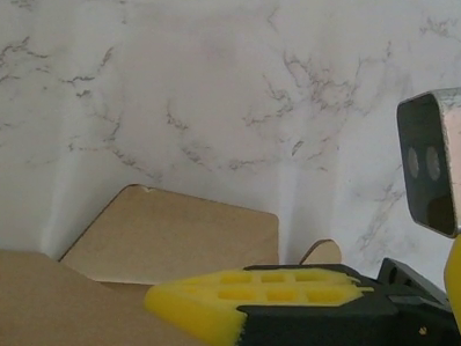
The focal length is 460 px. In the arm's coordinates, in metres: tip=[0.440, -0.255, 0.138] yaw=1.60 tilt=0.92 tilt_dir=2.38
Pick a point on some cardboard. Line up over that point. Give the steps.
Cardboard: at (60, 333)
Going straight down, the gripper lands at: (16, 202)
Error right in the picture ≈ -0.020 m, after correcting for the viewing angle (in raw pixels, the point is right of the landing spot)
Error up in the picture ≈ -0.020 m
Picture right, in the arm's axes = (cos(yaw), sin(yaw)) = (cos(1.60), sin(1.60)) = (-0.029, 1.000)
Picture up, in the arm's axes = (-sin(yaw), cos(yaw)) = (-1.000, -0.029)
Move = error right * picture right + error up * picture up = -0.020 * (-0.029, 1.000) + (-0.020) * (-1.000, -0.029) = (0.021, -0.019) m
Goal = tip + move = (0.440, -0.255) + (0.021, -0.019) = (0.461, -0.274) m
Distance to move = sqrt(0.021^2 + (-0.019)^2) = 0.028 m
Lined up before moving (within 0.02 m)? 0.028 >= 0.02, so no
